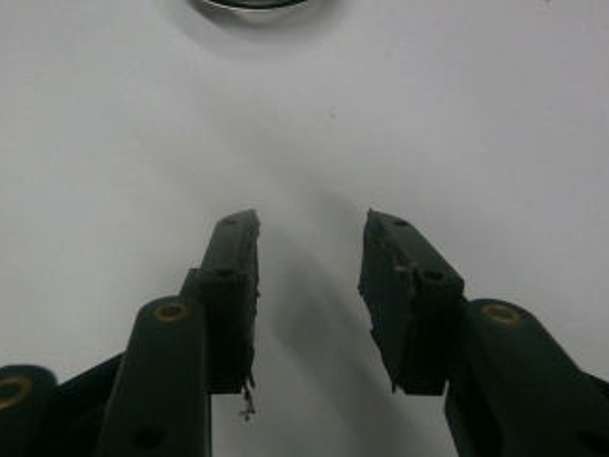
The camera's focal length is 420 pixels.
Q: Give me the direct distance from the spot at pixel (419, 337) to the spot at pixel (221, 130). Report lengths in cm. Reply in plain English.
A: Taking depth into account, the spot at pixel (419, 337) and the spot at pixel (221, 130) are 10.4 cm apart.
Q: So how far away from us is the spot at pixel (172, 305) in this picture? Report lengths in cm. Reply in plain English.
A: Relative to the camera, the spot at pixel (172, 305) sits at a depth of 7.1 cm.
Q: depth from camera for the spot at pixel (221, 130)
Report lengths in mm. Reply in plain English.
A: From the lens, the spot at pixel (221, 130) is about 148 mm away.
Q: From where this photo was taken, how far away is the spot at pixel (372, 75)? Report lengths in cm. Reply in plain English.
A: The z-distance from the camera to the spot at pixel (372, 75) is 16.3 cm.
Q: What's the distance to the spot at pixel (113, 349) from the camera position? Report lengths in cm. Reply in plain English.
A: Along the camera's viewing axis, the spot at pixel (113, 349) is 11.9 cm out.
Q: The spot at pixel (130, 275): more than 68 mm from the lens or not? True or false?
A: True.
